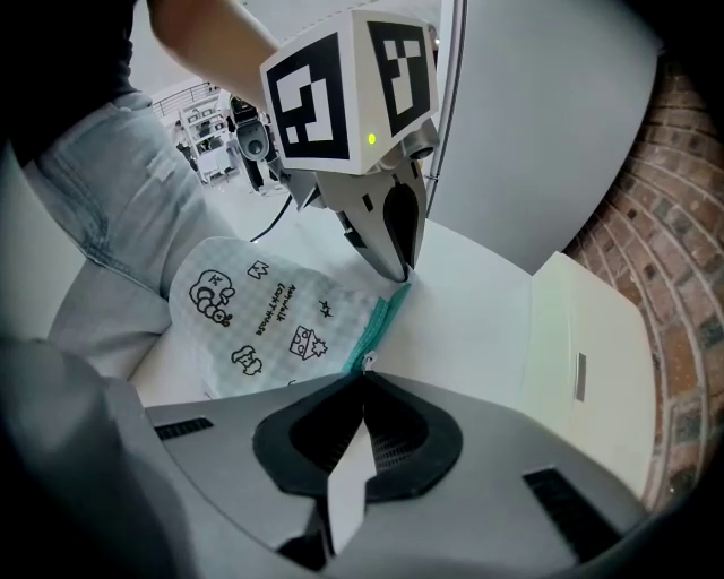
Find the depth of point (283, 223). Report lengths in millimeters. approximately 259 millimeters
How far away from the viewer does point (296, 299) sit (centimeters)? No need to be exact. approximately 13 centimeters
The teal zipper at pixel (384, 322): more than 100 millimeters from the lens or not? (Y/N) Y
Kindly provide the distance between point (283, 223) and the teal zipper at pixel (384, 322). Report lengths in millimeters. approximately 235 millimeters
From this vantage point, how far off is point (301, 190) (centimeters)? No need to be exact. approximately 9 centimeters
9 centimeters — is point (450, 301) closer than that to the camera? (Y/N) N
